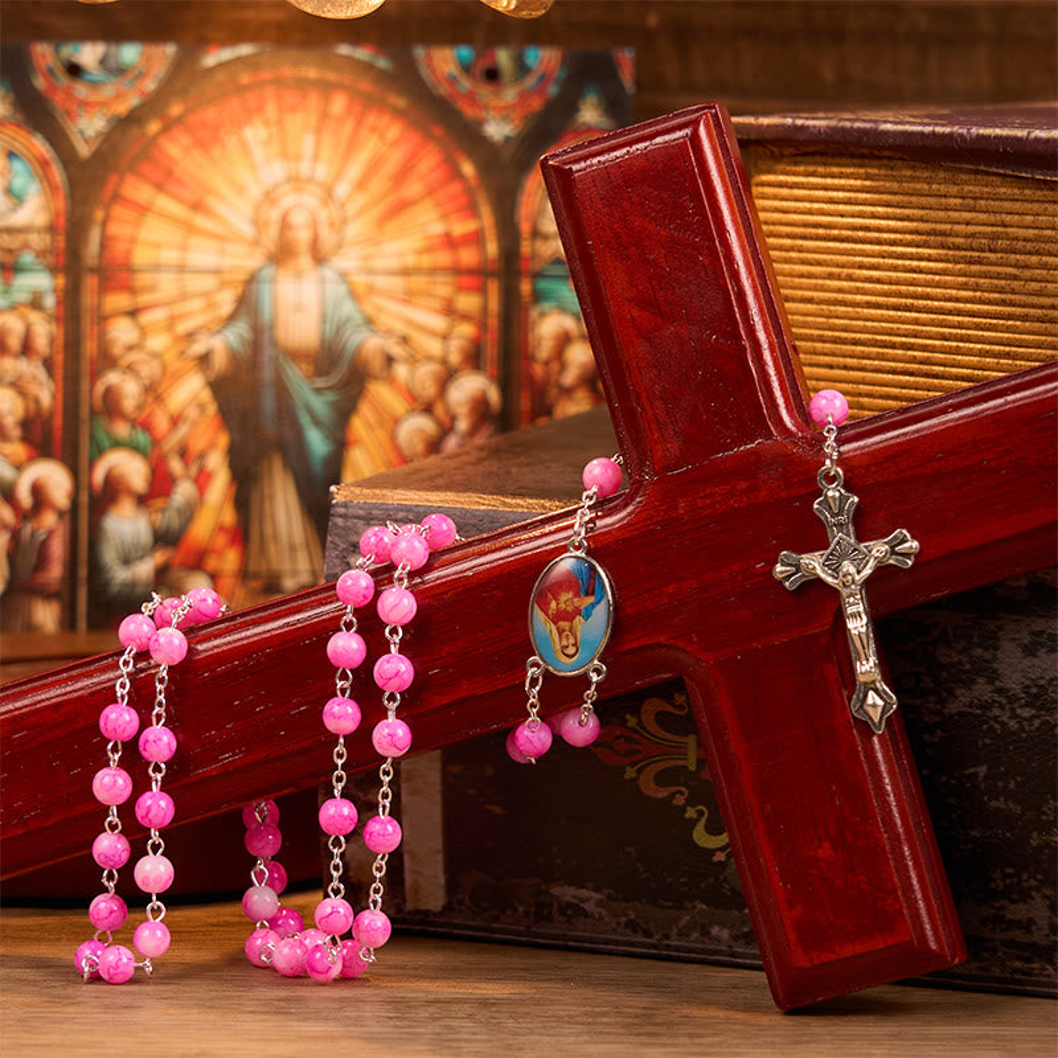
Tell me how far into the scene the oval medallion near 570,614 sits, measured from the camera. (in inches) 19.6in
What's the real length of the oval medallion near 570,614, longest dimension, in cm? 2.5cm
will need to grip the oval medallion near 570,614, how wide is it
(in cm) 1.7cm
